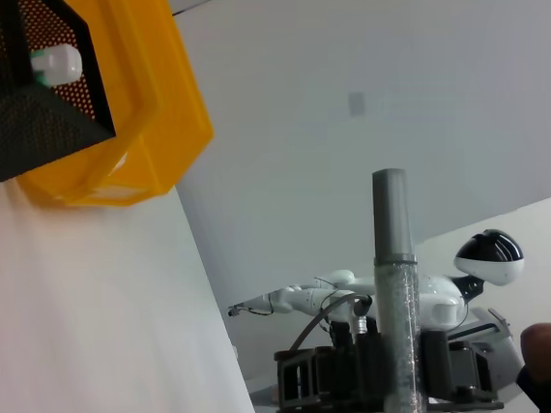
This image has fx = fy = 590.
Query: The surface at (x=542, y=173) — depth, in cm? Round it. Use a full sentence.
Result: From where the picture was taken, the surface at (x=542, y=173) is about 76 centimeters away.
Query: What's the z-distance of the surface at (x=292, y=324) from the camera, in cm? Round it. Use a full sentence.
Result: The estimated depth of the surface at (x=292, y=324) from the camera is 253 centimeters.
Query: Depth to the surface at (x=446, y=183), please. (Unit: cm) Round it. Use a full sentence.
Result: The z-distance from the camera to the surface at (x=446, y=183) is 78 centimeters.
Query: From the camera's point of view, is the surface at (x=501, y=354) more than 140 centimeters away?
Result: Yes
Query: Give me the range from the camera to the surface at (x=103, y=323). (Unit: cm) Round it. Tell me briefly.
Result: The surface at (x=103, y=323) is at a depth of 46 centimeters.
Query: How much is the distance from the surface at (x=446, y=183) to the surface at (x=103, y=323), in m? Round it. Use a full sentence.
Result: A straight line from the surface at (x=446, y=183) to the surface at (x=103, y=323) would be 0.49 meters long.
